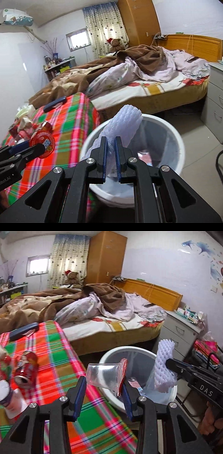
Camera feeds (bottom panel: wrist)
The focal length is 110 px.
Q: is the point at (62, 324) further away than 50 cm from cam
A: yes
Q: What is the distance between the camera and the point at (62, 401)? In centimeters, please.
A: about 6.5 cm
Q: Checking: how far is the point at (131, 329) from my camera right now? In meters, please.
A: about 0.828 m
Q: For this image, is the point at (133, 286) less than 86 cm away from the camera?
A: no
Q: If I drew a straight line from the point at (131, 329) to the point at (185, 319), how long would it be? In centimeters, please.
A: about 63.9 cm
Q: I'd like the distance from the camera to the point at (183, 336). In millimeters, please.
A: about 830 mm
